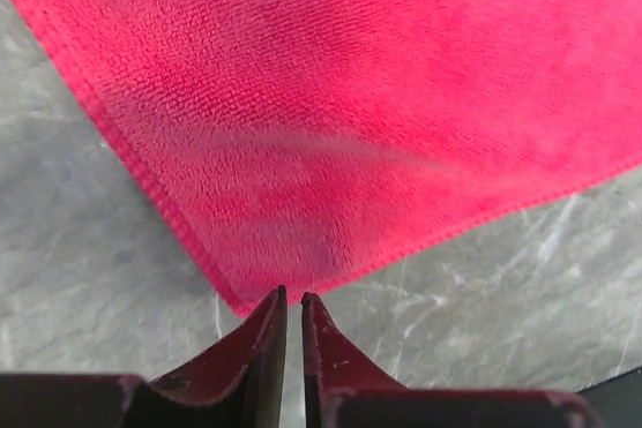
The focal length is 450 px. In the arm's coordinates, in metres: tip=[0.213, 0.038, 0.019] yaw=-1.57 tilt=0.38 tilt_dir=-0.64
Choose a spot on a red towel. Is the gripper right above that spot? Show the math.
Red towel: at (318, 122)
Spot straight below the gripper: (289, 285)
Error right in the image ≈ 0.009 m
Error up in the image ≈ 0.057 m
Image right, in the arm's axes = (cos(yaw), sin(yaw)) = (cos(-1.57), sin(-1.57)) = (0.001, -1.000)
Image up, in the arm's axes = (-sin(yaw), cos(yaw)) = (1.000, 0.001)
Move = error right × image right + error up × image up = 0.009 × (0.001, -1.000) + 0.057 × (1.000, 0.001) = (0.057, -0.009) m
New position = tip + move = (0.213, 0.038) + (0.057, -0.009) = (0.270, 0.029) m
Length of the move = √(0.057² + (-0.009)²) = 0.058 m
Lined up (within 0.02 m)? 0.058 ≥ 0.02, so no
